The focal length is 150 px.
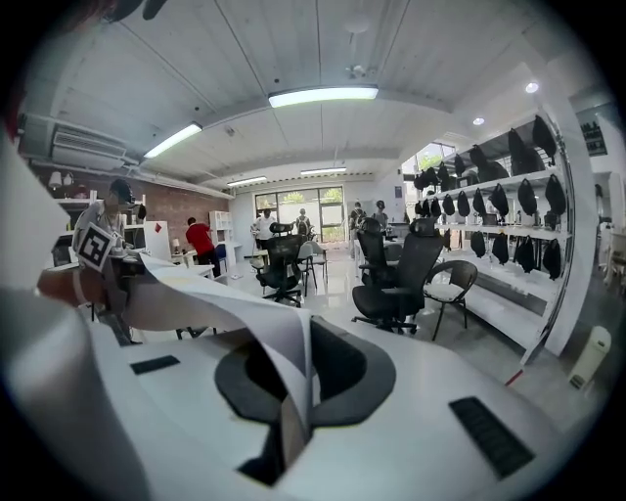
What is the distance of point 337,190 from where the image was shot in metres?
4.526

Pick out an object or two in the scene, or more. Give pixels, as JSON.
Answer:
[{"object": "cloth", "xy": [245, 319]}]

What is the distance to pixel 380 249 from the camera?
136.1cm

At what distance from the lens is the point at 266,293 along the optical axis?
2427 millimetres

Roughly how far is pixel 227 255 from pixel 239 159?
9.482ft

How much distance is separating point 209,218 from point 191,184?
1370 millimetres

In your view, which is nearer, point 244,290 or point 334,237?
point 244,290

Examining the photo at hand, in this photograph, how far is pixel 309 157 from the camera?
321.0 centimetres

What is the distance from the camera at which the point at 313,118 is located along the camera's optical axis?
1.957 m

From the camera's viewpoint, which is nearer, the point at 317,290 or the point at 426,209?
the point at 426,209

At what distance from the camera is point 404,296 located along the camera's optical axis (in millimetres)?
890

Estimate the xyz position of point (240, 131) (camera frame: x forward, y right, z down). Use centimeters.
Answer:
(202.1, -123.8, -195.3)

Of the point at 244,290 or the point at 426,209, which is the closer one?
the point at 426,209

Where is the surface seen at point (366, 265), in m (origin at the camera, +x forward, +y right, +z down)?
(1.436, 0.551, 0.211)

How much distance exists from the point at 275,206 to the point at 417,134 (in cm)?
430.5

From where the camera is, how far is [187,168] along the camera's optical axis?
277.7 centimetres

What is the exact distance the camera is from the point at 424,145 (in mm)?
2129

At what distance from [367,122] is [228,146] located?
104.25 inches
